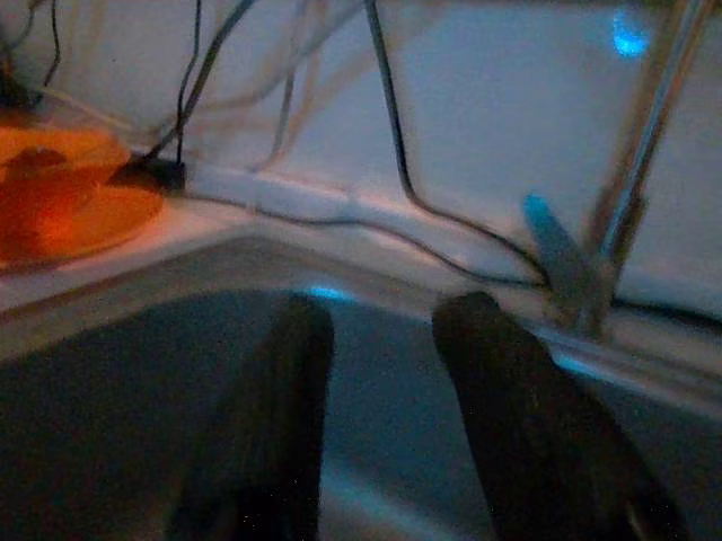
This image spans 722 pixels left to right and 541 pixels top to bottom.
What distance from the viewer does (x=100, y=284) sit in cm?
28.1

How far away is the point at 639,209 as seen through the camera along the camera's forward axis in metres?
0.258

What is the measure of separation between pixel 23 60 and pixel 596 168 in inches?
26.02

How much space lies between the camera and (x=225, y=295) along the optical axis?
0.302 metres

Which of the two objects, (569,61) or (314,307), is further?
(569,61)

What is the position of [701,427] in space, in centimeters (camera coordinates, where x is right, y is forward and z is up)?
(17.2, 22.6, -8.2)

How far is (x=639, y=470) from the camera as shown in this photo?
0.195 feet

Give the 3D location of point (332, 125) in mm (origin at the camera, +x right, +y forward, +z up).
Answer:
(-23, 393, 120)

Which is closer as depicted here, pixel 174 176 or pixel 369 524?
pixel 369 524

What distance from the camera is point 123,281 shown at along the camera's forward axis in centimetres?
29.0

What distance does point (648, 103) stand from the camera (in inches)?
9.43

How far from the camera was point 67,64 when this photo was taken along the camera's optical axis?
20.79 inches

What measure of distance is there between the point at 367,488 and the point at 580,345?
0.182 metres

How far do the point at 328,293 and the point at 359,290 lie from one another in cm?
2.1

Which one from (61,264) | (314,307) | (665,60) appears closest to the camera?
(314,307)

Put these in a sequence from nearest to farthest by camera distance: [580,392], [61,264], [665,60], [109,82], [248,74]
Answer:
[580,392] < [665,60] < [61,264] < [248,74] < [109,82]

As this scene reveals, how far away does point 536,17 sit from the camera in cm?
30.2

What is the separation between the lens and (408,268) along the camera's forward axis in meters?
0.348

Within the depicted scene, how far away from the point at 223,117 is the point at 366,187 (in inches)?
6.39

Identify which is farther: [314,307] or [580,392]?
[314,307]

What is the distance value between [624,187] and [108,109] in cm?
51.8

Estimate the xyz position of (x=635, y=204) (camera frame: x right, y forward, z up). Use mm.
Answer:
(158, 257, 34)
